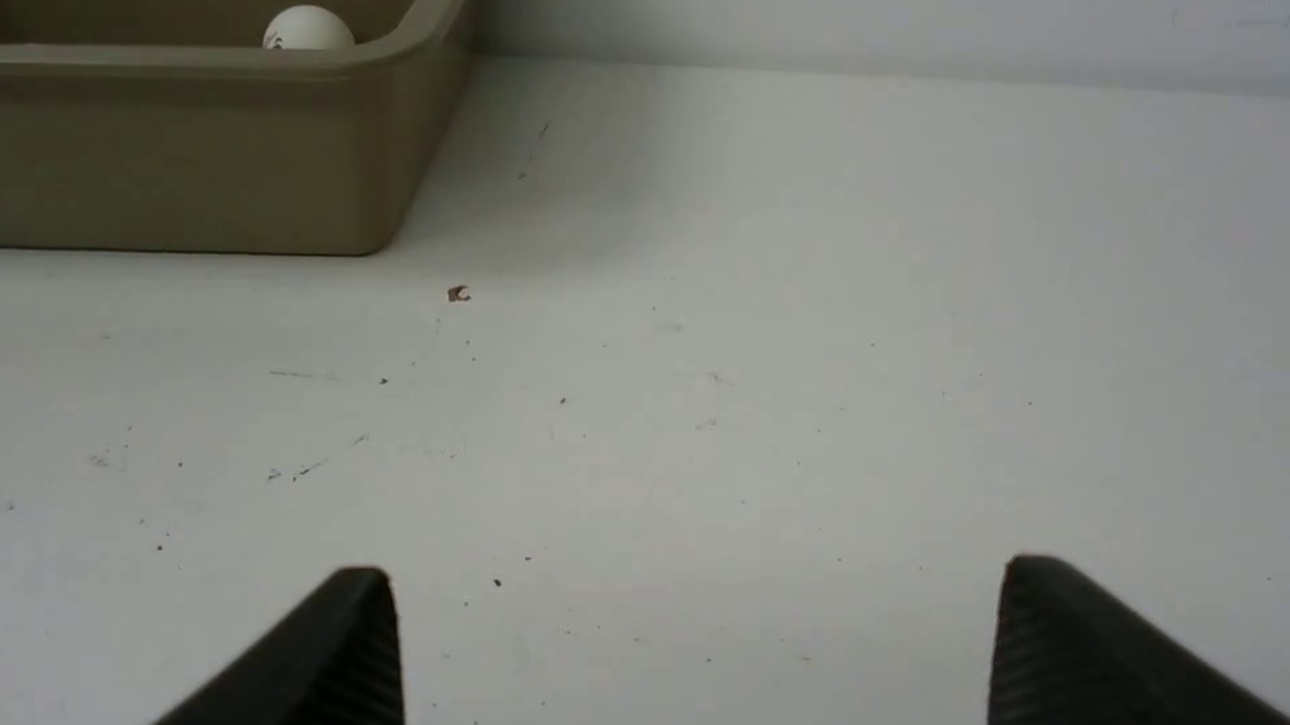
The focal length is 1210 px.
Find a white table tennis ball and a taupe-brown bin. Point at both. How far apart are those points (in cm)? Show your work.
White table tennis ball: pixel (308, 27), depth ≈ 53.2 cm
Taupe-brown bin: pixel (36, 93), depth ≈ 39.5 cm
Offset across the image ≈ 7.5 cm
Depth offset = 53.2 − 39.5 = 13.7 cm
Total distance = √(offset across the image² + depth offset²) = √(7.5² + 13.7²) = 15.6 cm
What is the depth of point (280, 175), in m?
0.42
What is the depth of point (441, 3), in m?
0.41
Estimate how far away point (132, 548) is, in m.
0.33
